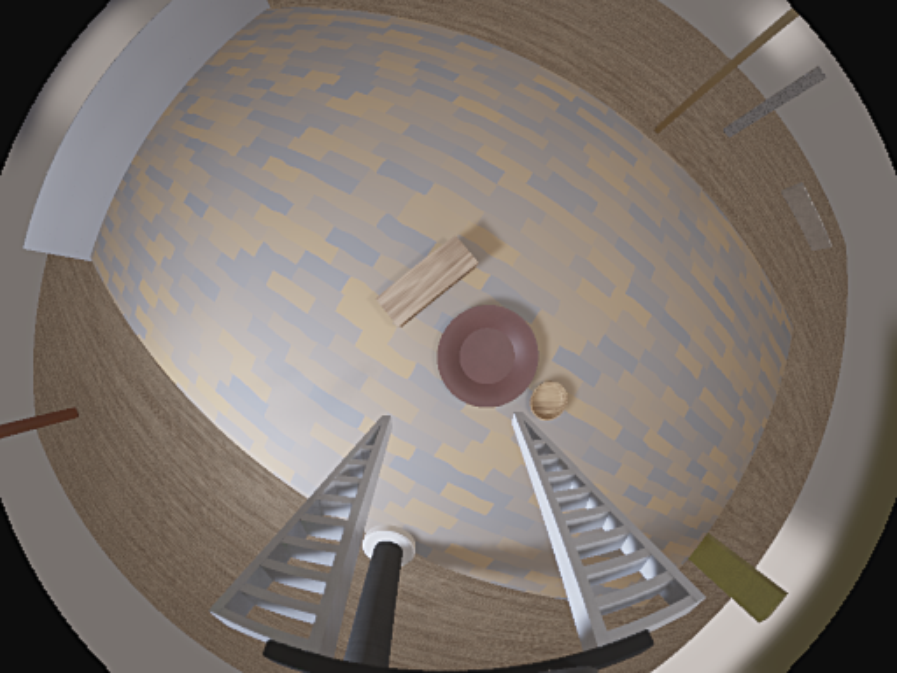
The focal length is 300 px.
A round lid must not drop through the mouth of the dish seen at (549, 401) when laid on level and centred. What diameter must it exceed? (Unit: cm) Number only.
5.5
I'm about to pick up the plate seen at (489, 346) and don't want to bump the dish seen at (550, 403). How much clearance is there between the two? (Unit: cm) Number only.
1.2
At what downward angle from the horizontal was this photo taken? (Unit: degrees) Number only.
88
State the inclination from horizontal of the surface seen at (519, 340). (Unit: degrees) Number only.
23
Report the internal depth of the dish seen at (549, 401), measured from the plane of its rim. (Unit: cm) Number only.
1.2
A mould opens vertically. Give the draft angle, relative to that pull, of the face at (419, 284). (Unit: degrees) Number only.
90
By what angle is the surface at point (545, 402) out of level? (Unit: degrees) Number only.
1
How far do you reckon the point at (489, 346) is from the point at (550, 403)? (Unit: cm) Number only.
13.0
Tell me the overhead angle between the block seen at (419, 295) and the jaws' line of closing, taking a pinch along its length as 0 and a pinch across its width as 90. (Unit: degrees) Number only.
37
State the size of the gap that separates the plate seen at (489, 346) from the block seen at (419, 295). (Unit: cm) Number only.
3.7
